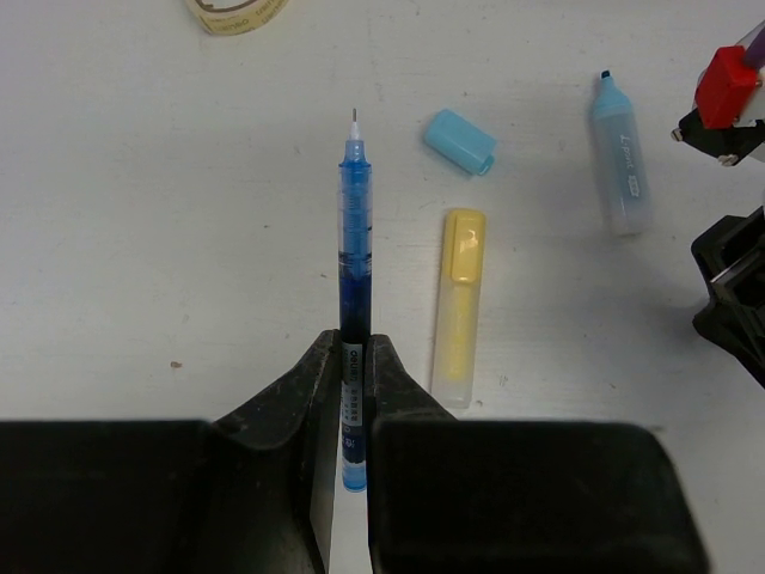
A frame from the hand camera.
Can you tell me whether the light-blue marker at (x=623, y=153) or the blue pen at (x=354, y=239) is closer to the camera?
The blue pen.
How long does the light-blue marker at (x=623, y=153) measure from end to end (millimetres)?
Maybe 104 mm.
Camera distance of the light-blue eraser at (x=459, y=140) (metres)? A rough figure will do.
Roughly 0.28 m from the viewpoint.
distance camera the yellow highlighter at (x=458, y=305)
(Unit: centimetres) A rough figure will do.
27 cm, roughly.
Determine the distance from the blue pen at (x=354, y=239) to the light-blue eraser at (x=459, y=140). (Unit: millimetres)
About 175 mm, straight-line.
